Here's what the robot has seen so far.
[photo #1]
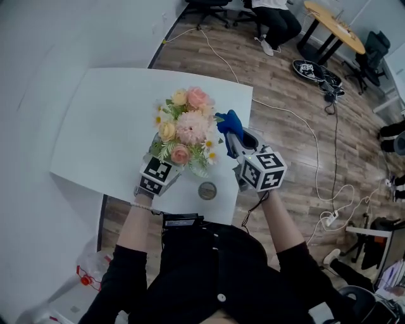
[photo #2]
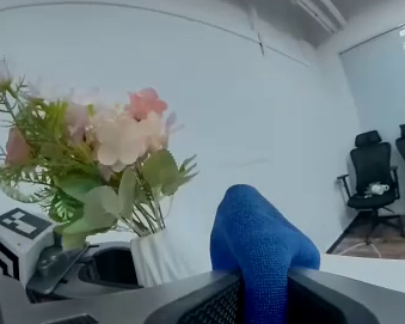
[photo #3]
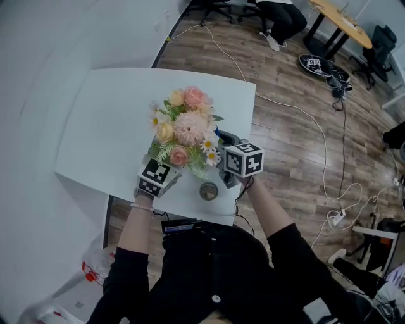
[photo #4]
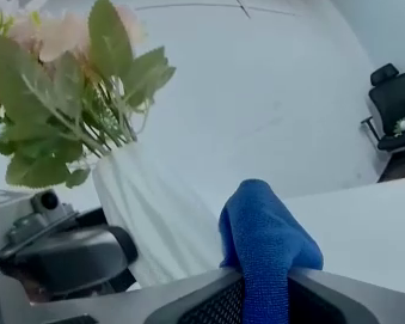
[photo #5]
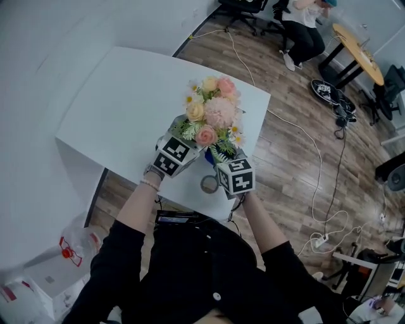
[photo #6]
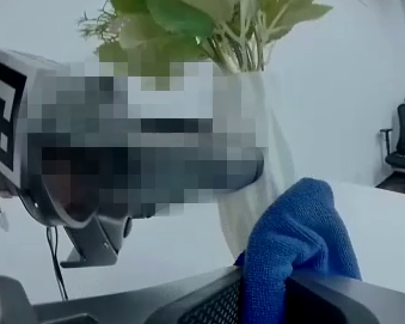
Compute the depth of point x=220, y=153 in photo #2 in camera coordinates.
1050 mm
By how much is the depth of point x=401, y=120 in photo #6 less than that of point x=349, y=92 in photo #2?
559 mm
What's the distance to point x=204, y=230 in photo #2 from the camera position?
912 mm
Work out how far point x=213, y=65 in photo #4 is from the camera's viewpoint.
1059 mm
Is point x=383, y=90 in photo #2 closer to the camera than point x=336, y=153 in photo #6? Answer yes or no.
no
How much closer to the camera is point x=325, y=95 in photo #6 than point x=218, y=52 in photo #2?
219 mm
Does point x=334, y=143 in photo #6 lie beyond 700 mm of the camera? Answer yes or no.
yes
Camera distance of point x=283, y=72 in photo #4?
1192 mm
